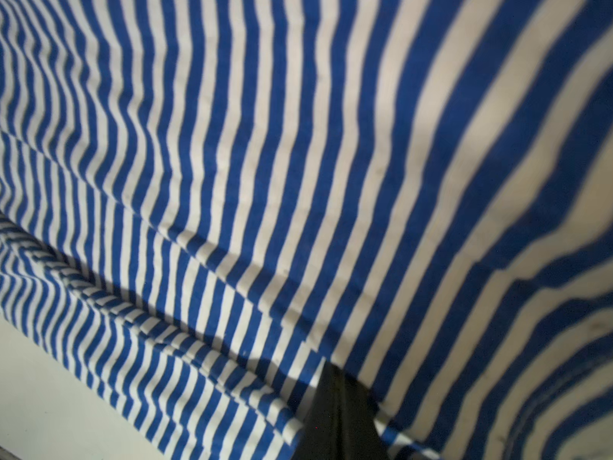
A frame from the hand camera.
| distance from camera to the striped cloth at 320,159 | 7.8 centimeters. |
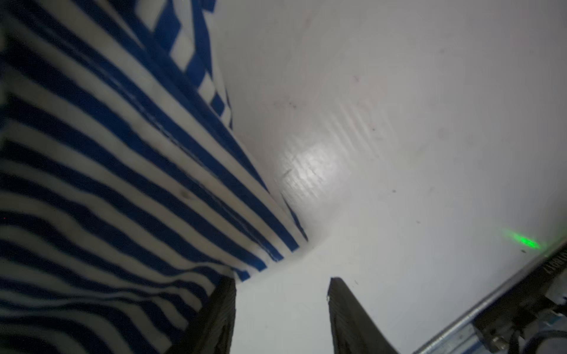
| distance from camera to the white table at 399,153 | 10.0 centimeters. |
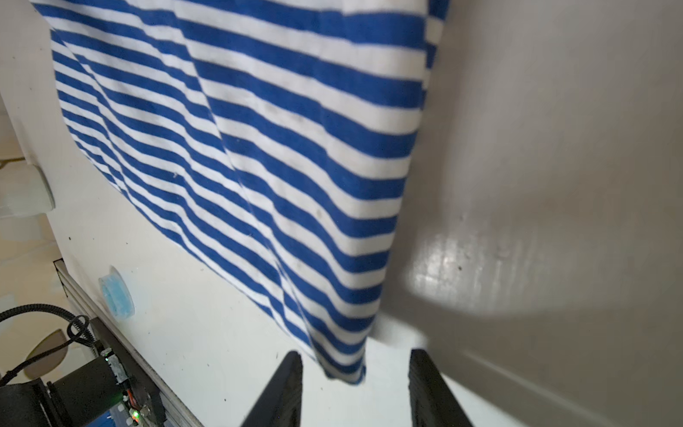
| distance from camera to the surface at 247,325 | 17.2 centimeters. |
